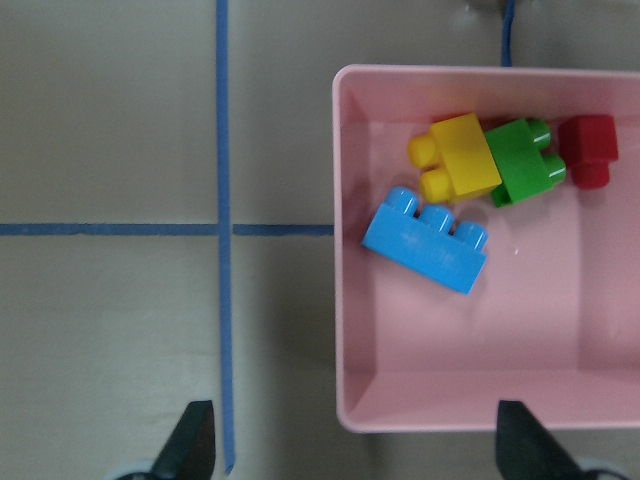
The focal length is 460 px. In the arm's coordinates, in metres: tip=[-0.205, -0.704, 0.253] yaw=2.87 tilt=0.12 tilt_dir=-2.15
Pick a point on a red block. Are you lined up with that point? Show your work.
Red block: at (587, 140)
Spot straight below the gripper: (334, 331)
Offset right in the image ≈ 0.205 m
Offset up in the image ≈ 0.138 m
Image right, in the arm's axes = (cos(yaw), sin(yaw)) = (cos(2.87), sin(2.87)) = (-0.963, 0.268)
Image up, in the arm's axes = (-sin(yaw), cos(yaw)) = (-0.268, -0.963)
Move = offset right * image right + offset up * image up = 0.205 * (-0.963, 0.268) + 0.138 * (-0.268, -0.963) = (-0.234, -0.078) m
Target = tip + move = (-0.205, -0.704) + (-0.234, -0.078) = (-0.439, -0.782) m
Distance to move = sqrt((-0.234)^2 + (-0.078)^2) = 0.247 m
Lined up (within 0.02 m)? 0.247 >= 0.02, so no
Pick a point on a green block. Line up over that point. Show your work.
Green block: at (530, 174)
Spot straight below the gripper: (334, 331)
Offset right in the image ≈ 0.157 m
Offset up in the image ≈ 0.110 m
Image right, in the arm's axes = (cos(yaw), sin(yaw)) = (cos(2.87), sin(2.87)) = (-0.963, 0.268)
Image up, in the arm's axes = (-sin(yaw), cos(yaw)) = (-0.268, -0.963)
Move = offset right * image right + offset up * image up = 0.157 * (-0.963, 0.268) + 0.110 * (-0.268, -0.963) = (-0.181, -0.064) m
Target = tip + move = (-0.205, -0.704) + (-0.181, -0.064) = (-0.386, -0.768) m
Distance to move = sqrt((-0.181)^2 + (-0.064)^2) = 0.192 m
Already lined up (within 0.02 m)? 0.192 >= 0.02, so no
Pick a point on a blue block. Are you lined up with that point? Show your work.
Blue block: at (421, 244)
Spot straight below the gripper: (334, 331)
Offset right in the image ≈ 0.072 m
Offset up in the image ≈ 0.057 m
Image right, in the arm's axes = (cos(yaw), sin(yaw)) = (cos(2.87), sin(2.87)) = (-0.963, 0.268)
Image up, in the arm's axes = (-sin(yaw), cos(yaw)) = (-0.268, -0.963)
Move = offset right * image right + offset up * image up = 0.072 * (-0.963, 0.268) + 0.057 * (-0.268, -0.963) = (-0.085, -0.036) m
Target = tip + move = (-0.205, -0.704) + (-0.085, -0.036) = (-0.290, -0.740) m
Distance to move = sqrt((-0.085)^2 + (-0.036)^2) = 0.092 m
Lined up (within 0.02 m)? 0.092 >= 0.02, so no
